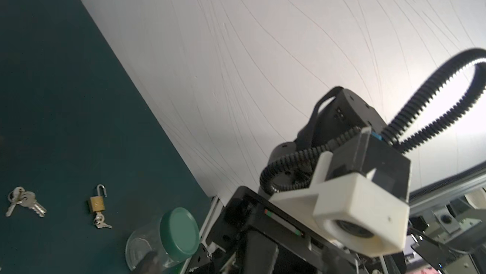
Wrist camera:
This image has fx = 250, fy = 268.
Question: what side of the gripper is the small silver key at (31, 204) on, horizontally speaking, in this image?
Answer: left

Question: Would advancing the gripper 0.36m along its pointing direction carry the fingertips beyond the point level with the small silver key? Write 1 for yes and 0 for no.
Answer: 1

